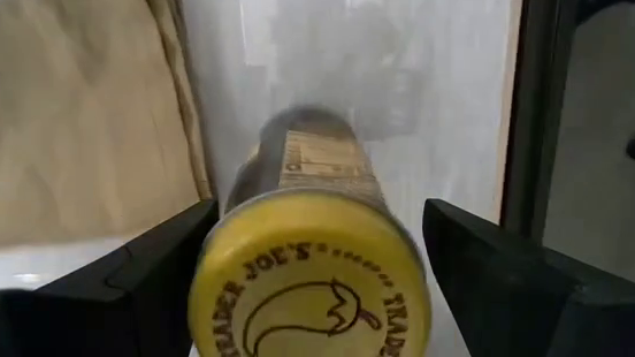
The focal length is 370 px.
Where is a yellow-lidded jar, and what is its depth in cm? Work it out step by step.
Position in the image: (312, 289)
Edges: (211, 231), (406, 231)
Apparent size = 406 - 211 = 195 px
True size: about 3.8 cm
Depth = focal length * true size / apparent size = 370 * 3.8 / 195 = 7.2 cm
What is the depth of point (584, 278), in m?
0.06
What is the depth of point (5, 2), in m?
0.15
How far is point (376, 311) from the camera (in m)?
0.07
